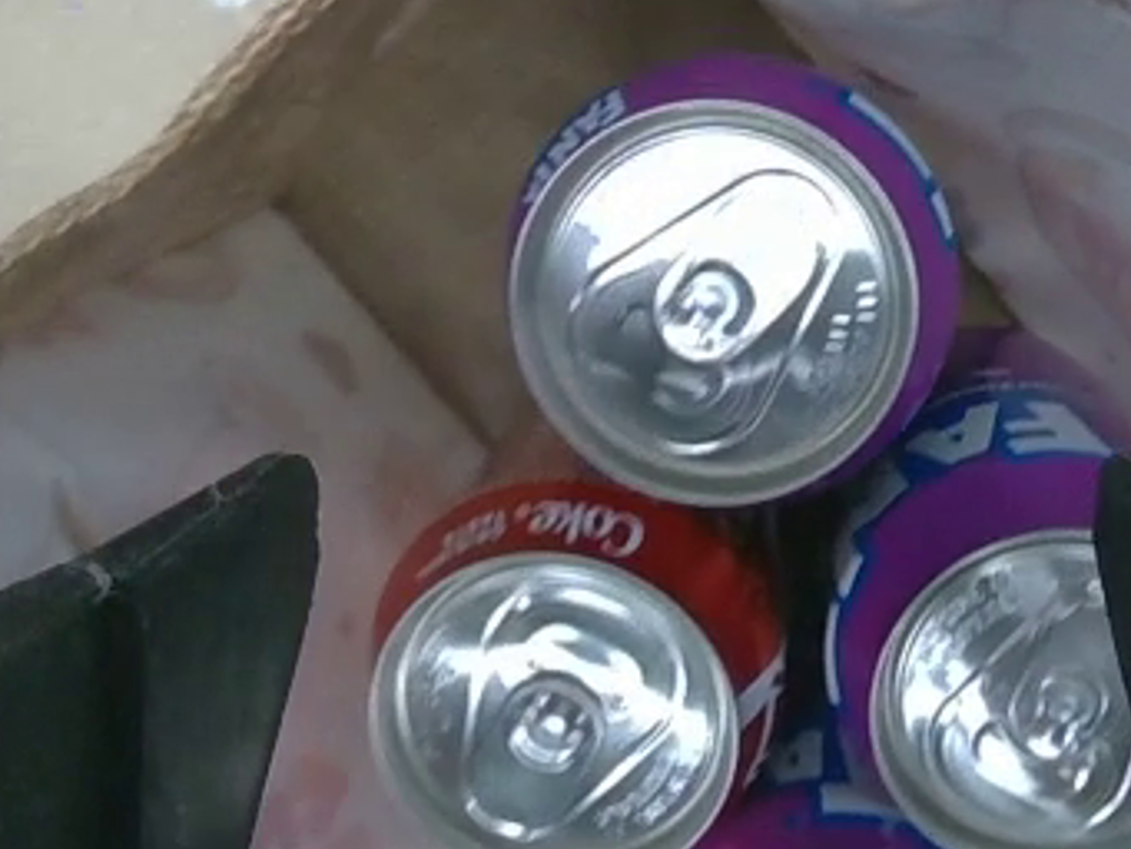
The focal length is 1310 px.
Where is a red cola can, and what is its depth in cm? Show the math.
Position in the image: (578, 631)
Endpoints: (374, 620), (764, 750)
Span in the image = √((764 − 374)² + (750 − 620)²) = 411 px
True span ≈ 6.0 cm
Depth = focal length × true span ÷ span in the image = 1310 × 6.0 ÷ 411 = 19.1 cm
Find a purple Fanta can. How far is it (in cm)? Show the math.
Position in the image: (734, 257)
Endpoints: (518, 362), (942, 199)
Span in the image = √((942 − 518)² + (362 − 199)²) = 454 px
True span ≈ 6.0 cm
Depth = focal length × true span ÷ span in the image = 1310 × 6.0 ÷ 454 = 17.3 cm
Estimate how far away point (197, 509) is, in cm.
12.5
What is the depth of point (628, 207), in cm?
16.9
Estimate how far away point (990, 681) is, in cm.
18.0
